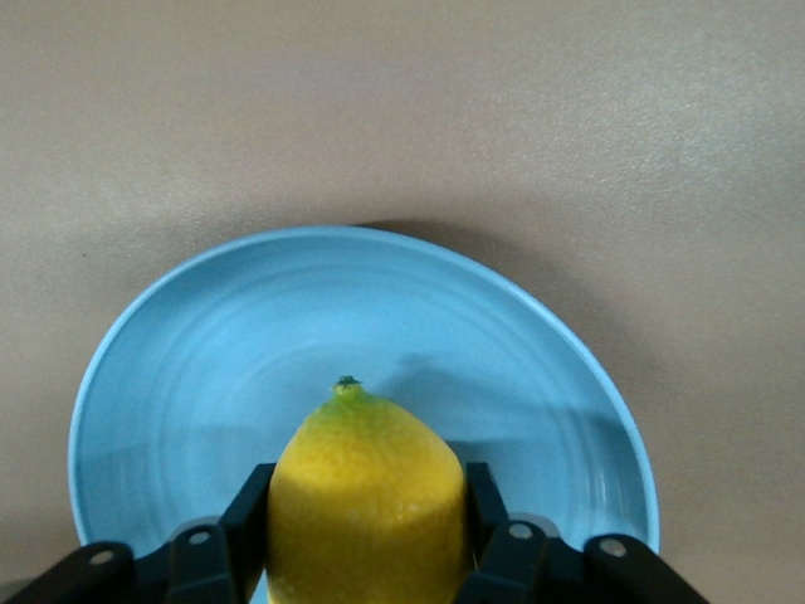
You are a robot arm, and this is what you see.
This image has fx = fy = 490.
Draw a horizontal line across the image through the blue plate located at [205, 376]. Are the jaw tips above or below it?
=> below
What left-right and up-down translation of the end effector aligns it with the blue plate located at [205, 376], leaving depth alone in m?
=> left: 0.062 m / up: 0.032 m
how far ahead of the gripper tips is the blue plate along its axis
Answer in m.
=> 0.017 m
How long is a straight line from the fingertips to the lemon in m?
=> 0.053 m
